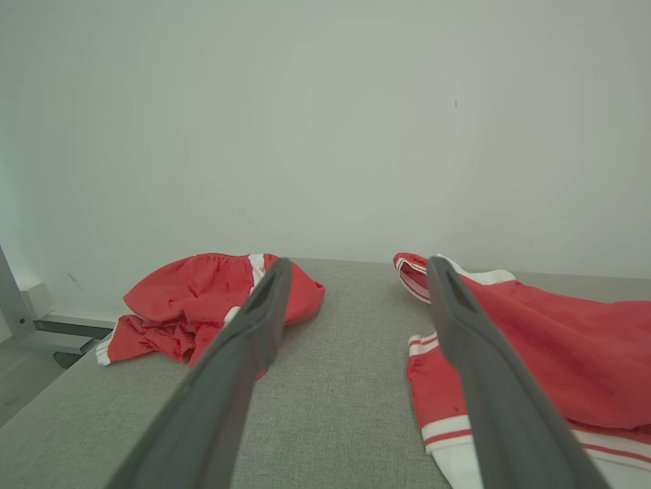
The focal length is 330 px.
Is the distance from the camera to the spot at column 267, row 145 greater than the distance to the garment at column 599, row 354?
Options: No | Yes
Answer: Yes
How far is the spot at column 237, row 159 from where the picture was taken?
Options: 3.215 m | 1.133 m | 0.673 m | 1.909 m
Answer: 0.673 m
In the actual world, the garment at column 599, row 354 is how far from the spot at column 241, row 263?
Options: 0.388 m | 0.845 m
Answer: 0.388 m
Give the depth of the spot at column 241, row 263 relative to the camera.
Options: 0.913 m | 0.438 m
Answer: 0.438 m
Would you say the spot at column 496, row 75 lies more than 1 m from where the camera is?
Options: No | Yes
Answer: No
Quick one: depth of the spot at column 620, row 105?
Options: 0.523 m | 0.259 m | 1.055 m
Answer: 0.523 m
